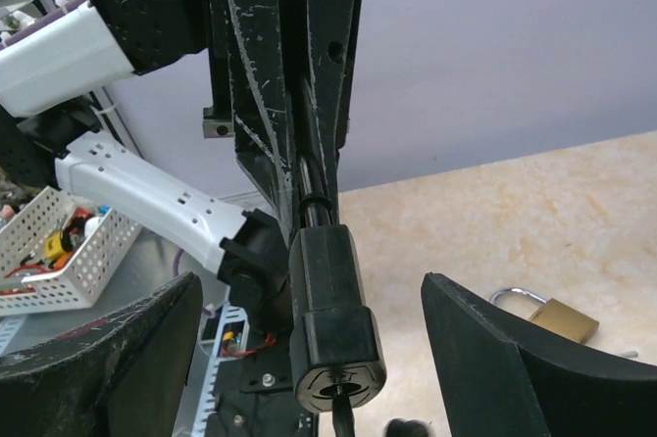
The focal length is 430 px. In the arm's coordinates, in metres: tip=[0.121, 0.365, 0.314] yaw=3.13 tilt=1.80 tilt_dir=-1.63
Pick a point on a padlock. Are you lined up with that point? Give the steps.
Padlock: pixel (556, 315)
Where the gripper would land if it went straight down: (315, 281)
Error right in the picture ≈ 0.188 m
Error up in the picture ≈ 0.183 m (as if seen from straight overhead; perspective puts the point's pixel below the landing spot)
Picture right, in the arm's axes = (cos(yaw), sin(yaw)) = (cos(3.13), sin(3.13)) = (-1.000, 0.012)
Picture up, in the arm's axes = (-sin(yaw), cos(yaw)) = (-0.012, -1.000)
Move = error right × picture right + error up × picture up = 0.188 × (-1.000, 0.012) + 0.183 × (-0.012, -1.000) = (-0.190, -0.181) m
Target = tip + move = (0.121, 0.365) + (-0.190, -0.181) = (-0.069, 0.184) m
Length of the move = √((-0.190)² + (-0.181)²) = 0.262 m
Lined up (within 0.02 m)? 0.262 ≥ 0.02, so no
